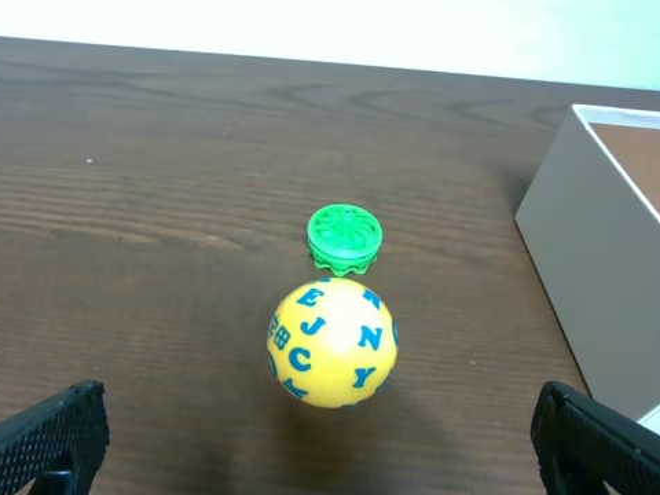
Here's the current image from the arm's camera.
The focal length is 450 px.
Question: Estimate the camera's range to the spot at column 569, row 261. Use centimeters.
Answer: 28.9cm

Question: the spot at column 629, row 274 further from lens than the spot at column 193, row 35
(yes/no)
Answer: no

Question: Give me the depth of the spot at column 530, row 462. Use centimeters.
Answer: 23.0cm

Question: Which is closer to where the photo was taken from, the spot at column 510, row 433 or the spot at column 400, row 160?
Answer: the spot at column 510, row 433

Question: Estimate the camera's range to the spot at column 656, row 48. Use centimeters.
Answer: 57.4cm

